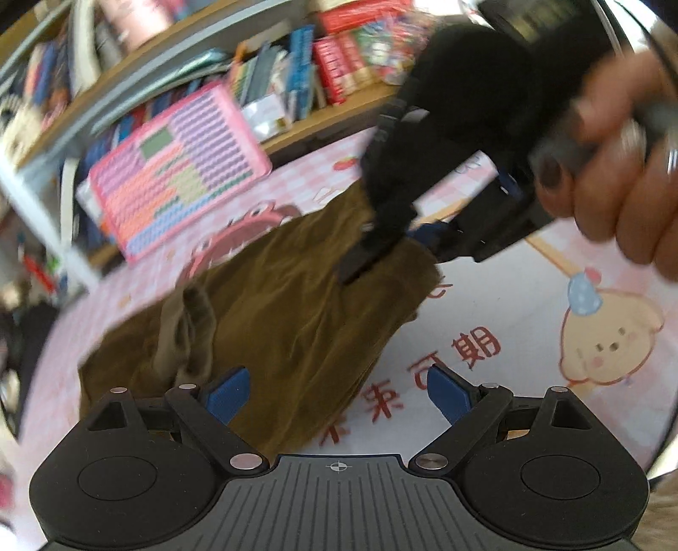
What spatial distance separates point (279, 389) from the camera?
0.20 m

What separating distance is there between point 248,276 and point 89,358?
0.19m

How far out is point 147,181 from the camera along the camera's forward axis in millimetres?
463

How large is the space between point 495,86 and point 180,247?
1.589 ft

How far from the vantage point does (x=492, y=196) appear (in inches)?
5.44

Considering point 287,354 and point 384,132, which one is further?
point 287,354

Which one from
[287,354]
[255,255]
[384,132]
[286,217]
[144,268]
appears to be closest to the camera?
[384,132]

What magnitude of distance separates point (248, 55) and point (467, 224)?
1.888 feet

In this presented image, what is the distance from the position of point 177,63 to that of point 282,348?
0.62 metres

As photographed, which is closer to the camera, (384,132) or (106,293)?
(384,132)

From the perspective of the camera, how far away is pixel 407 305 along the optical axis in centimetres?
16.3

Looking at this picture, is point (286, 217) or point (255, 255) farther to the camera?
point (286, 217)

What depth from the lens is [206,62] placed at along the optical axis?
391 mm

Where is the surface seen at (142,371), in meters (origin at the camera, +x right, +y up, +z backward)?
(-0.153, -0.061, -0.206)

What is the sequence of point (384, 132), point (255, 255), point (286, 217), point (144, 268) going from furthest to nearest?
point (144, 268)
point (286, 217)
point (255, 255)
point (384, 132)

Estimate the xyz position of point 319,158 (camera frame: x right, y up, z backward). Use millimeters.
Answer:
(-33, 218, -483)

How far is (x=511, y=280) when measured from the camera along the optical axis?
212 millimetres

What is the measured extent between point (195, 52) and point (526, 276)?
0.69m

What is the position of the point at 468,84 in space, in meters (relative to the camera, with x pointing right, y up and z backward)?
(0.045, 0.072, -0.086)

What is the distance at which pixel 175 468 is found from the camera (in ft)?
0.17

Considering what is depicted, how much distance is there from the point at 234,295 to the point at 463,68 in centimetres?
26.2

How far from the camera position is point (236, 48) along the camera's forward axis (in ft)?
1.53

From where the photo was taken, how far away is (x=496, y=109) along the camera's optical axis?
0.09 metres
